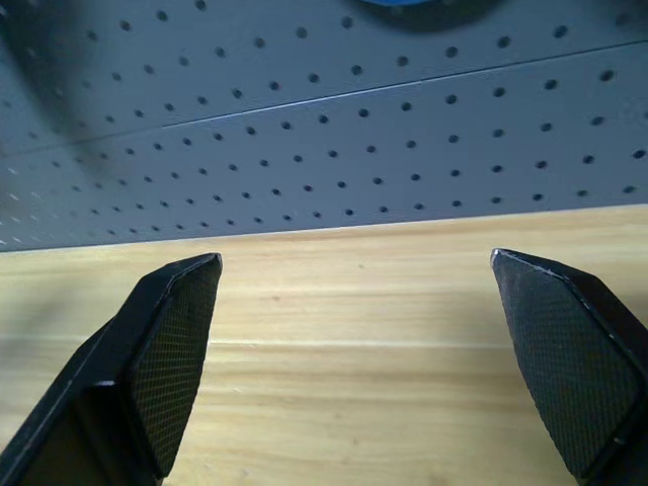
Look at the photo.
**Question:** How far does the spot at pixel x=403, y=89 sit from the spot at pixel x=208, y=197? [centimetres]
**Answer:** Roughly 16.2 centimetres.

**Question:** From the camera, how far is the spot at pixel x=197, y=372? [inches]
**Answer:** Roughly 3.3 inches.

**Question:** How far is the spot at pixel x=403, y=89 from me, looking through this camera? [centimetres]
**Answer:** Roughly 21.8 centimetres.

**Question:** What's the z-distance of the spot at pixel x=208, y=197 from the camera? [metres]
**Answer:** Roughly 0.300 metres.

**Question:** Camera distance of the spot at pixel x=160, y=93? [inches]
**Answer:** Roughly 9.7 inches.

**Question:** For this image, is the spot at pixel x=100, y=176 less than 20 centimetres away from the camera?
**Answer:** No.

